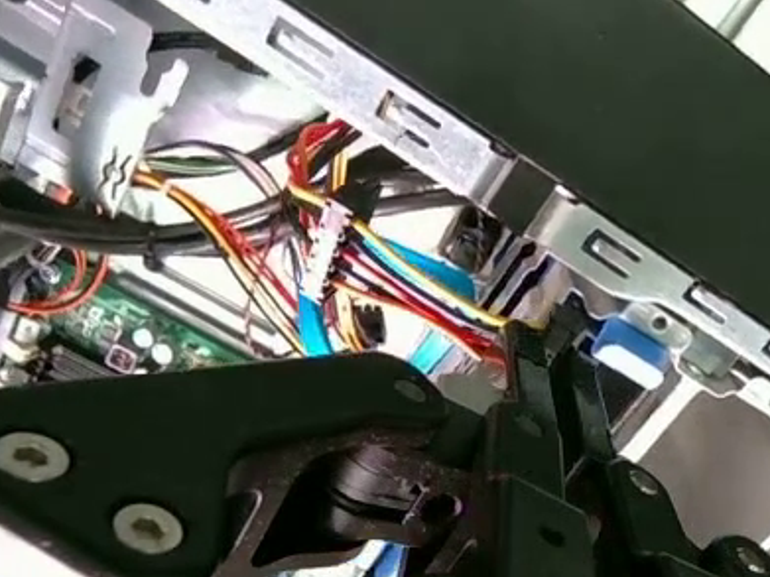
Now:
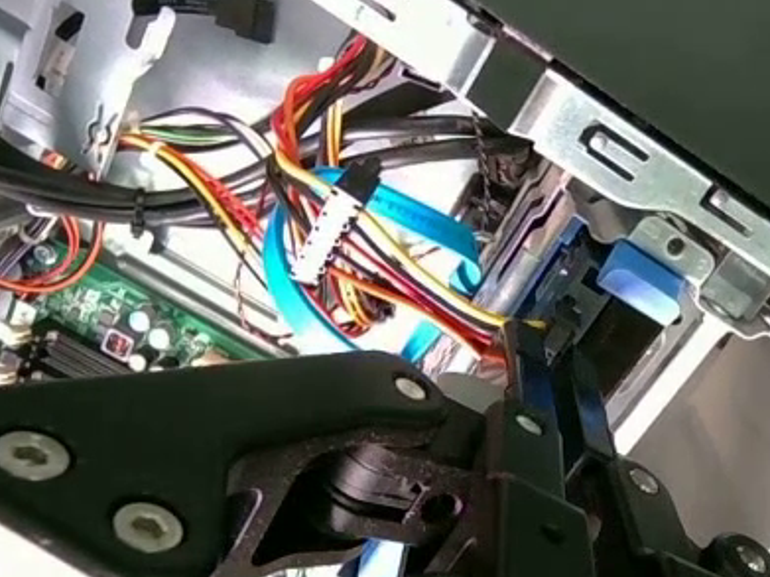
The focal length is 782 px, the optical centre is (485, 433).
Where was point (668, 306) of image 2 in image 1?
[652, 374]
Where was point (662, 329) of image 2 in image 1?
[645, 391]
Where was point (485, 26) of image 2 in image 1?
[505, 152]
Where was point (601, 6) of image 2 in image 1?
[605, 144]
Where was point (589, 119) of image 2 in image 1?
[591, 228]
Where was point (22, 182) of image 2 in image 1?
[46, 225]
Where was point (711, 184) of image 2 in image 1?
[693, 281]
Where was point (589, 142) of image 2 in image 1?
[591, 246]
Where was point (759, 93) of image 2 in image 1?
[734, 214]
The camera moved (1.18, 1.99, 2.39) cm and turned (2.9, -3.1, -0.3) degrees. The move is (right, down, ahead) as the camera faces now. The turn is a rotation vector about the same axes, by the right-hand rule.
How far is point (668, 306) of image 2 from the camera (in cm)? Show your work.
Same point in image 1: (652, 374)
Lens distortion: small
Without the rotation = (652, 374) rotated by (-2.9, 3.1, 0.3) degrees = (697, 414)
Parallax in y = 414 − 306 = 108 px
Pixels from centre = 414 − 433 = -19 px
Depth = (focal length × move down − pixels from centre × move ahead) / parallax = (782 × 1.99 − (-19) × 2.39) / 108 = (1556.18 − (-45.41)) / 108 = 1601.59 / 108 = 14.8 cm
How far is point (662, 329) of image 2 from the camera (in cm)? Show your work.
Same point in image 1: (645, 391)
Lens distortion: small
Without the rotation = (645, 391) rotated by (-2.9, 3.1, 0.3) degrees = (689, 431)
Parallax in y = 431 − 329 = 102 px
Pixels from centre = 431 − 433 = -2 px
Depth = (focal length × move down − pixels from centre × move ahead) / parallax = (782 × 1.99 − (-2) × 2.39) / 102 = (1556.18 − (-4.78)) / 102 = 1560.96 / 102 = 15.3 cm
